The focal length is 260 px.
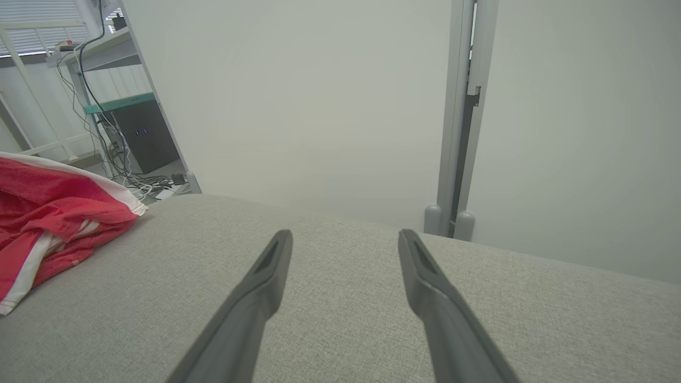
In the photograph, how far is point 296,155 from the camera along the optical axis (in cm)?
76.7

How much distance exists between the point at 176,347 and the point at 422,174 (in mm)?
553

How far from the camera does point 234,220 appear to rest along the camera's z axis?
423mm

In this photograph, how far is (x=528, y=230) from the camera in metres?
0.548

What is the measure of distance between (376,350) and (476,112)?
47.4 centimetres

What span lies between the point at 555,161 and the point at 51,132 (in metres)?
3.433

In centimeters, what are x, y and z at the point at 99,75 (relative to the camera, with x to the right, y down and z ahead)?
(-221.0, -125.8, 232.0)

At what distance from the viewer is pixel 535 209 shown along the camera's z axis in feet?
1.708

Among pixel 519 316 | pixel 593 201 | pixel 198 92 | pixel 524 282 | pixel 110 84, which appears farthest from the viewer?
pixel 110 84

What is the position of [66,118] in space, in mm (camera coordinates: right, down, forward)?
(-2471, -853, 2271)

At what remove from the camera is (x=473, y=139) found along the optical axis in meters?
0.518

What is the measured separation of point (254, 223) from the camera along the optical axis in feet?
1.328

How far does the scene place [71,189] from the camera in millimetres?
383

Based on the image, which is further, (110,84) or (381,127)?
(110,84)

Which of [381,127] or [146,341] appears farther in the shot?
[381,127]

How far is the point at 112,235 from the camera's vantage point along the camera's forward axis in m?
0.402

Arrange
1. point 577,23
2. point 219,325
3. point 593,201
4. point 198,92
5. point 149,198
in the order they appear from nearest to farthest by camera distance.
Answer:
point 219,325 < point 577,23 < point 593,201 < point 198,92 < point 149,198

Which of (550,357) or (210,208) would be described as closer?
(550,357)

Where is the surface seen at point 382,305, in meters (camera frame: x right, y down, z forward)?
(0.039, 0.084, 0.238)

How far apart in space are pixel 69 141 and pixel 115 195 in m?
2.875

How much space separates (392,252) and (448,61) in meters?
0.391

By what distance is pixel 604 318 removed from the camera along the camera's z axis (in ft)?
0.684

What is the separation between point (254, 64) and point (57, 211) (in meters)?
0.540
